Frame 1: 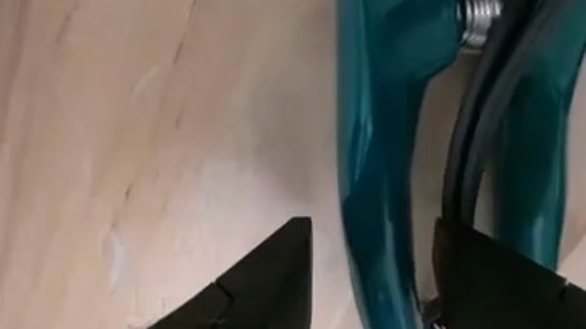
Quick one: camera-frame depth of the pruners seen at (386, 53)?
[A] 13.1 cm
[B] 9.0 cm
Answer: B
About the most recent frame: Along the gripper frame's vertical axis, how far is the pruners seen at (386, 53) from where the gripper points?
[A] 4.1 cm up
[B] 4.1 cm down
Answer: A
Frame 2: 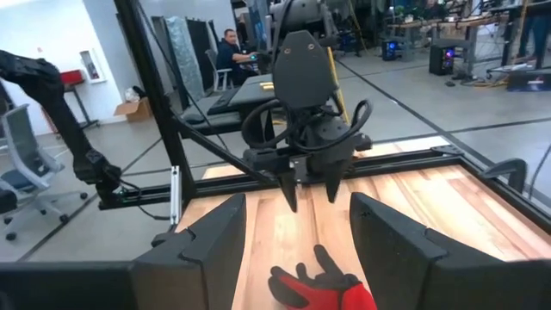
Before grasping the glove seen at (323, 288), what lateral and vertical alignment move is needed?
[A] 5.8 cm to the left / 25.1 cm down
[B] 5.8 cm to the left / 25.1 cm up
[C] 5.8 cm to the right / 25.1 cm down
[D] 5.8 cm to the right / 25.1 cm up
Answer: C
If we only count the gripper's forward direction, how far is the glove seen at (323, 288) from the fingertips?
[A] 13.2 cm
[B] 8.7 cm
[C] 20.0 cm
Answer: C
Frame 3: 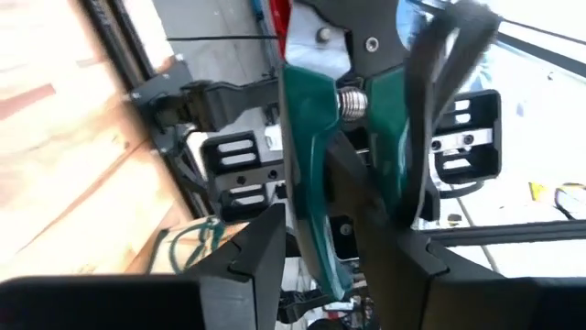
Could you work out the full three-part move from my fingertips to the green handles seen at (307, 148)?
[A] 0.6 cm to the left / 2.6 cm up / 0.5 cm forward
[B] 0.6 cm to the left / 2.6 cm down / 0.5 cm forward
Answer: A
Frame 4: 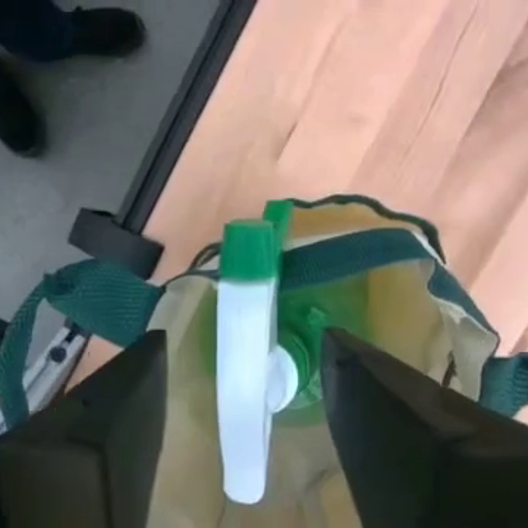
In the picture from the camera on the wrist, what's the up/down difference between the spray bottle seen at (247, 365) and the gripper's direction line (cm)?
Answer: 0.9 cm down
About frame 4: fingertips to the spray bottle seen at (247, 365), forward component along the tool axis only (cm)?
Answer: 0.7 cm
